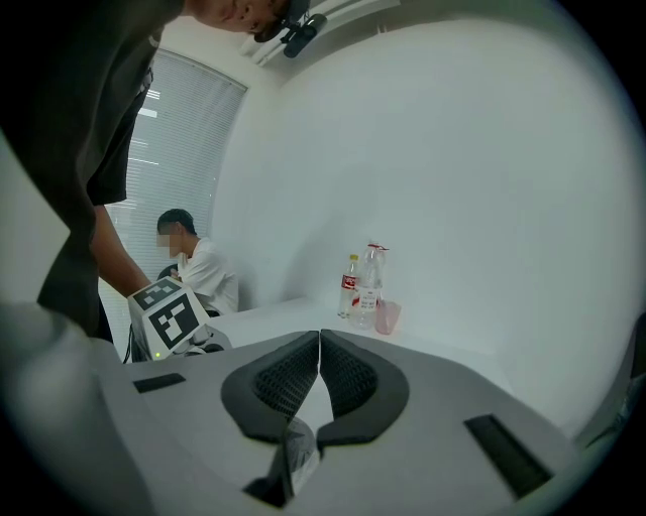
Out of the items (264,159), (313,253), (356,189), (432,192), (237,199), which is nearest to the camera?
(432,192)

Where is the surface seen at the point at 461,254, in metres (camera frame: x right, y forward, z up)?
(0.415, 0.359, 0.004)

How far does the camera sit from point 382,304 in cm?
47.7

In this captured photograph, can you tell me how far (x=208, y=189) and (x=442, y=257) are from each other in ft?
4.619

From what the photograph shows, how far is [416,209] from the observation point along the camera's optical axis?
1.439 feet

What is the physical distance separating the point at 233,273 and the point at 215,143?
1.003m

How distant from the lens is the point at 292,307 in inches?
22.98

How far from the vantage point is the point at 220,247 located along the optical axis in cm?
106.2

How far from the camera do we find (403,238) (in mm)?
465

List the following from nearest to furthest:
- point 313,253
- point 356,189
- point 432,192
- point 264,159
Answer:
1. point 432,192
2. point 356,189
3. point 313,253
4. point 264,159

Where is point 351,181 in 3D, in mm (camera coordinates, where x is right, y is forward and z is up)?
(120, 572, 298)

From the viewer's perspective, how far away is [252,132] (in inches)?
33.72

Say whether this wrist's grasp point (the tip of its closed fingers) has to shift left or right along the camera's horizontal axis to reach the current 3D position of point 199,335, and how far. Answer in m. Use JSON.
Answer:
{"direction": "left", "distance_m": 0.157}

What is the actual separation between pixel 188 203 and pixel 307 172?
891 millimetres

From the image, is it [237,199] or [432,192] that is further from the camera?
[237,199]

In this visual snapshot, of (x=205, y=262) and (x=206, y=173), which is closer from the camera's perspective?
(x=205, y=262)

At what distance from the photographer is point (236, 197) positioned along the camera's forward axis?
37.15 inches

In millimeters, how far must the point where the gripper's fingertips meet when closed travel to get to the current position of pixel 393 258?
453

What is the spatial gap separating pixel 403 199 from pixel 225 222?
3.749ft

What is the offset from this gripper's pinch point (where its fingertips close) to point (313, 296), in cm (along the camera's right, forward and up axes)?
(-3.2, 57.5, -13.6)

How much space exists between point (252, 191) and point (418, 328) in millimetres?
1067

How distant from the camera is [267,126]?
78.1 cm

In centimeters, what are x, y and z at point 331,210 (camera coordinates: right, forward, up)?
(4.1, 62.5, 19.2)

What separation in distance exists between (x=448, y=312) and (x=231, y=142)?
1.721 m

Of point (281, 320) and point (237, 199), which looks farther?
point (237, 199)

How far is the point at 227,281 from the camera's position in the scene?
0.792 m

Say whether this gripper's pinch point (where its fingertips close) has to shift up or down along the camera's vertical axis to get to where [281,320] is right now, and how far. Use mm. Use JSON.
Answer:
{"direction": "down", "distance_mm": 164}
